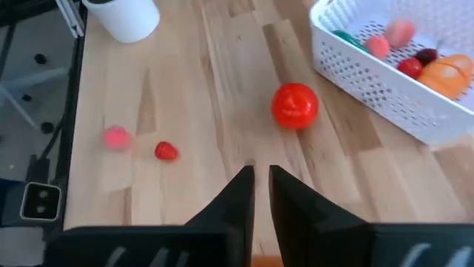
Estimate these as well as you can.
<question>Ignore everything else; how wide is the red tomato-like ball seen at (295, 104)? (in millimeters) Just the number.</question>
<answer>52</answer>
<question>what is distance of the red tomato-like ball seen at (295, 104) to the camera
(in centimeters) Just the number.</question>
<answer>26.8</answer>
